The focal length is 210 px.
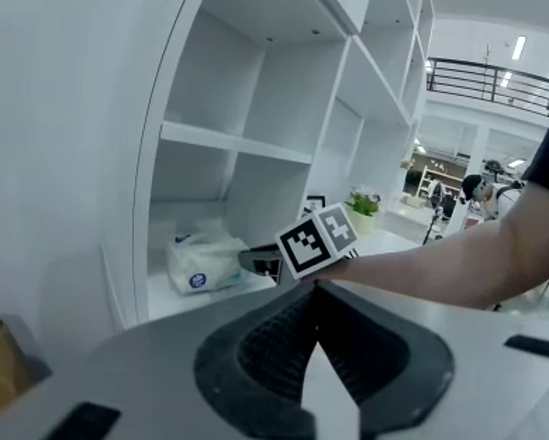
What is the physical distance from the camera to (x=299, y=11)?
23.8 centimetres

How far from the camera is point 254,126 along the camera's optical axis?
0.468 m

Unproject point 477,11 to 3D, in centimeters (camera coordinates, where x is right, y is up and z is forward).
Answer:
(403.7, 400.5, 172.6)

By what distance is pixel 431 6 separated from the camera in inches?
19.55

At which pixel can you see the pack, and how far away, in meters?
[203, 260], 0.330 meters

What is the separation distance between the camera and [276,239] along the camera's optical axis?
0.910 feet

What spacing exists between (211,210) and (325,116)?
0.363m

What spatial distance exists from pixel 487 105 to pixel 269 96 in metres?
4.512

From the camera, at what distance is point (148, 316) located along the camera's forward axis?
268mm

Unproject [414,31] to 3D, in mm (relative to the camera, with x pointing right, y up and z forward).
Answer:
(486, 652, 458)

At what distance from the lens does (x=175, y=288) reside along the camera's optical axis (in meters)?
0.342

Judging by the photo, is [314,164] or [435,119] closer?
[314,164]

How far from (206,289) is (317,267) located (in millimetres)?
193

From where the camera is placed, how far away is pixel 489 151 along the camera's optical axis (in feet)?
8.583

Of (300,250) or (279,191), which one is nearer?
(300,250)

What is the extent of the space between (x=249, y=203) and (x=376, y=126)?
0.801 m

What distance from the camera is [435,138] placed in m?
3.643

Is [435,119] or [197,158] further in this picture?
[435,119]
